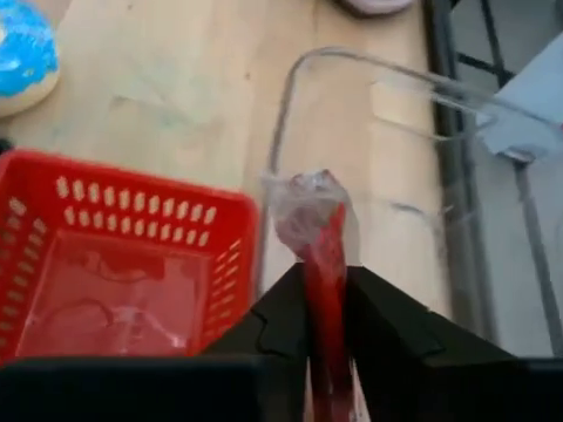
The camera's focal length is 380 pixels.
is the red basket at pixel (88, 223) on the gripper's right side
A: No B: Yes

A: No

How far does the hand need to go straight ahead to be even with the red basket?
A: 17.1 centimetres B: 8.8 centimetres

B: 8.8 centimetres

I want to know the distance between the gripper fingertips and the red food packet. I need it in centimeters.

1.9 centimetres.

